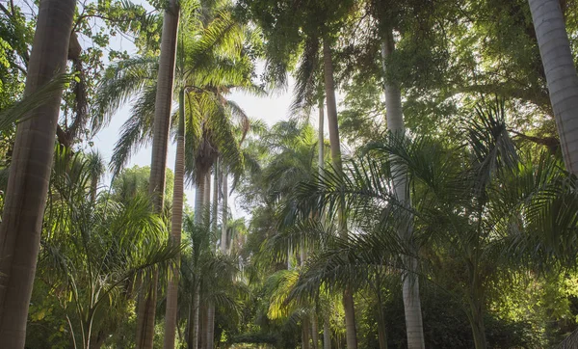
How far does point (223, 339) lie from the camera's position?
28.2 metres

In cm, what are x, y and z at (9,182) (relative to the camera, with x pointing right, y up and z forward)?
(-210, -6, 354)

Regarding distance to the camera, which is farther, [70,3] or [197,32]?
[197,32]

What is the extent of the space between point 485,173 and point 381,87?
5.53 meters

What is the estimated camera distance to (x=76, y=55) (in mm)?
8070

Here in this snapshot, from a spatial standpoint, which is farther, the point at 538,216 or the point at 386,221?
the point at 386,221

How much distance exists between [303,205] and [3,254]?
13.4ft

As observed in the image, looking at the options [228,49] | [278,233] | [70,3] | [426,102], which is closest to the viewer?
[70,3]

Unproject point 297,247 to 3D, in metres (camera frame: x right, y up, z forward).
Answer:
(0.16, -1.45, 9.42)

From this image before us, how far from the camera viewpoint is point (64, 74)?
3260mm

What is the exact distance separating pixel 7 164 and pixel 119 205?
2.32m

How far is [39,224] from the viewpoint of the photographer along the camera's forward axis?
11.5 ft

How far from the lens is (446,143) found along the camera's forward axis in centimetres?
993

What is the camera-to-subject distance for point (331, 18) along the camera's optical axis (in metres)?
10.2

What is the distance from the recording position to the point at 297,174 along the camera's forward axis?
23.0 meters

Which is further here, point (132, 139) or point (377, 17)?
point (132, 139)

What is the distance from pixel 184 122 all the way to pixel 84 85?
4333 millimetres

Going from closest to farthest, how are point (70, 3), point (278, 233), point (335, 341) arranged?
point (70, 3)
point (278, 233)
point (335, 341)

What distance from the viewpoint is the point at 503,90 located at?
1102 centimetres

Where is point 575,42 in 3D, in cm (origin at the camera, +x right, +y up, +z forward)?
(610, 280, 1003)

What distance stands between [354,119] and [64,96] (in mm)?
9900

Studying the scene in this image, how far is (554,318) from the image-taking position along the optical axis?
18.0 meters

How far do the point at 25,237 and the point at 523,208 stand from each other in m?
5.04
